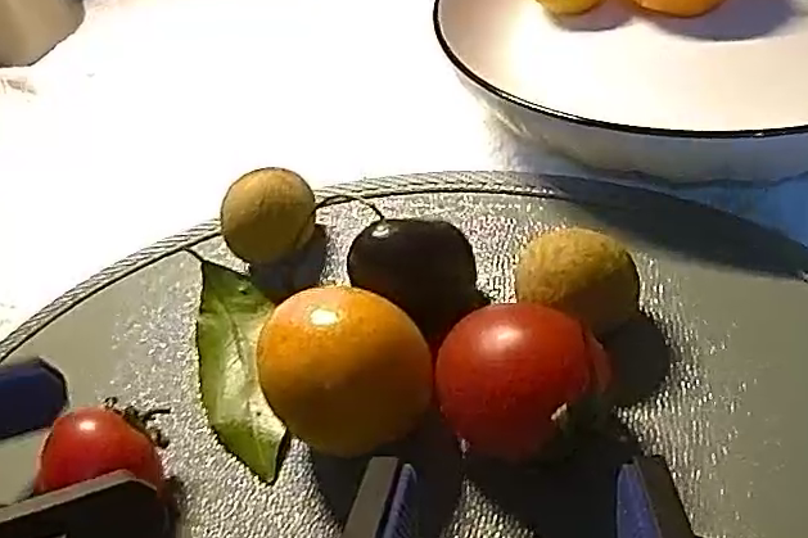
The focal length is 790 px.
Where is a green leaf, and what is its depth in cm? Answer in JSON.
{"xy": [231, 371], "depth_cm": 17.9}
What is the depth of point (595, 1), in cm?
25.5
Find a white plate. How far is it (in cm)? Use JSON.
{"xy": [720, 134], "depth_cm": 16.6}
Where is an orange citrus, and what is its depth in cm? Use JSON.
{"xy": [344, 371], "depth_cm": 14.0}
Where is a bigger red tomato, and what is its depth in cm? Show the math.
Position in the image: (511, 378)
Edges: (453, 433), (571, 316)
Size in pixels = sqrt((571 - 453)**2 + (433 - 316)**2) = 166 px
Physical size ~ 3.0 cm
Distance from the camera = focal length * physical size / size in pixels = 790 * 3.0 / 166 = 14.3 cm
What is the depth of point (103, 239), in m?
0.23
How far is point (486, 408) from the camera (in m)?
0.14
